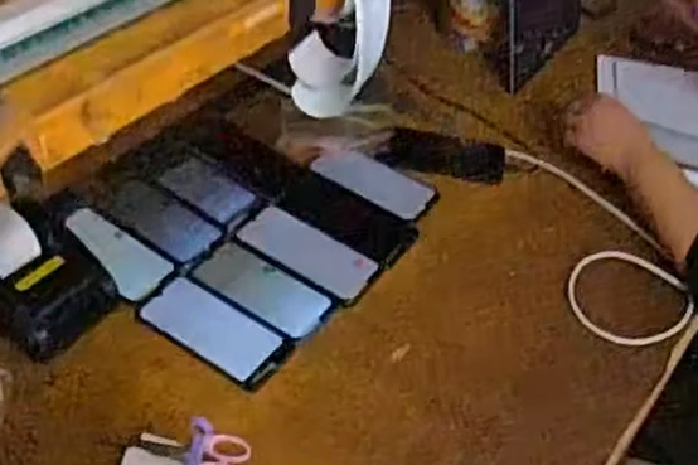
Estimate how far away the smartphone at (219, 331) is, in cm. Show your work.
Edge pixels: (155, 296), (274, 368)
Physical size across the line of sight ≈ 14.7 cm
Size in pixels = sqrt((274 - 155)^2 + (368 - 296)^2) = 139 px
Focal length ≈ 900 px
Depth = focal length * physical size / size in pixels = 900 * 14.7 / 139 = 95.2 cm
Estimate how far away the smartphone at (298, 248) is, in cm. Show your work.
Edge pixels: (253, 218), (368, 285)
Physical size across the line of sight ≈ 15.4 cm
Size in pixels = sqrt((368 - 253)^2 + (285 - 218)^2) = 133 px
Depth = focal length * physical size / size in pixels = 900 * 15.4 / 133 = 104.2 cm
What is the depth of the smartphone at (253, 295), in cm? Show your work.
Edge pixels: (208, 258), (320, 322)
Physical size across the line of sight ≈ 14.3 cm
Size in pixels = sqrt((320 - 208)^2 + (322 - 258)^2) = 129 px
Depth = focal length * physical size / size in pixels = 900 * 14.3 / 129 = 99.8 cm
